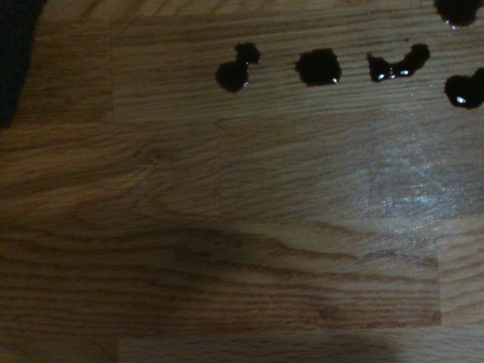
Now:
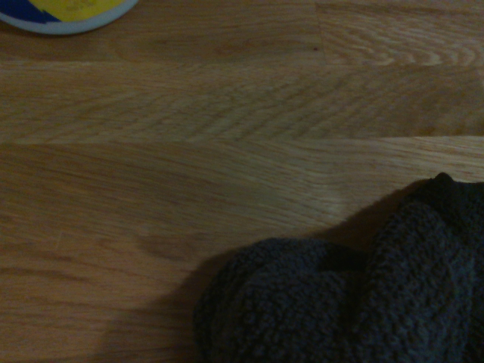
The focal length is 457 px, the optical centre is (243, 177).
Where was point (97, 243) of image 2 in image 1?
out of view
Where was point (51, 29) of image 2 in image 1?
out of view
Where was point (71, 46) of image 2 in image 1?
out of view
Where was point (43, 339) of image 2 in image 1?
out of view
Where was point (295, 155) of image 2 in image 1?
out of view
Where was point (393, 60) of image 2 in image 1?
out of view
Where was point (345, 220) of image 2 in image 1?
out of view
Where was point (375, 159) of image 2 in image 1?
out of view
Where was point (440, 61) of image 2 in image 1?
out of view
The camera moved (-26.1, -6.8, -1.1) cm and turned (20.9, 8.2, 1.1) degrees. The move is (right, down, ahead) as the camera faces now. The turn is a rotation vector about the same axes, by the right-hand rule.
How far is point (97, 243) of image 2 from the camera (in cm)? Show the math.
In image 1: out of view, so can't triangulate
Depth by eye ≈ 20.5 cm
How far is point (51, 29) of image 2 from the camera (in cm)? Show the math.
In image 1: out of view, so can't triangulate
Depth by eye ≈ 23.8 cm
